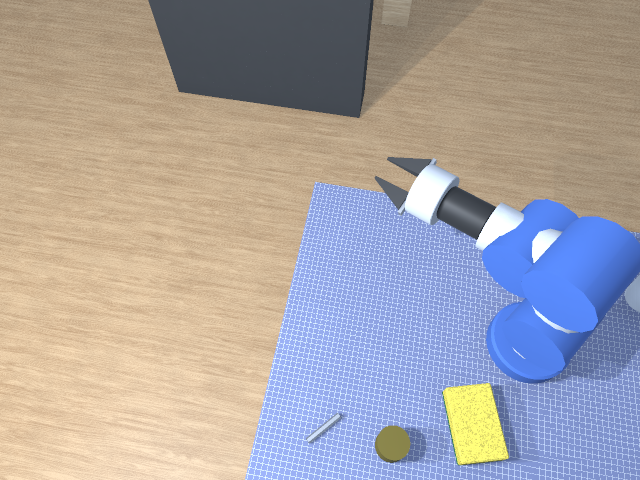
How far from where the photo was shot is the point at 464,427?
2.514 feet

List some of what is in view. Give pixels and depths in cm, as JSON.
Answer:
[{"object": "cylinder", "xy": [392, 444], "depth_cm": 74.8}, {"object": "sponge", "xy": [474, 424], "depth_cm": 76.8}]

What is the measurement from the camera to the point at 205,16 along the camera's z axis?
1.751 meters

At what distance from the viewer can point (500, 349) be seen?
81.6 cm

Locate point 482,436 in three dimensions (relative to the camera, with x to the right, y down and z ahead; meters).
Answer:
(0.237, 0.287, 0.760)

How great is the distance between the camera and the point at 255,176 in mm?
1920

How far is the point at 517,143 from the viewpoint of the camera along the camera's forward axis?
1.988 m

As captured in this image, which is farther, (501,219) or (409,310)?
(409,310)

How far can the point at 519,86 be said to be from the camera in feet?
6.973

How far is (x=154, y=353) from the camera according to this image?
160.9 centimetres

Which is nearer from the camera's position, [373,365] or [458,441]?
[458,441]

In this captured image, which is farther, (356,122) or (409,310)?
(356,122)

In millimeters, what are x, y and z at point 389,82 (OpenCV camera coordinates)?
(286, -647, 2138)

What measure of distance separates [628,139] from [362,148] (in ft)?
3.354

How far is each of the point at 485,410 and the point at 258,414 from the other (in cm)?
89.7

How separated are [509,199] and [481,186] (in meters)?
0.108

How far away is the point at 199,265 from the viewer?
5.741ft

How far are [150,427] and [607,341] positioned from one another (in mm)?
1222
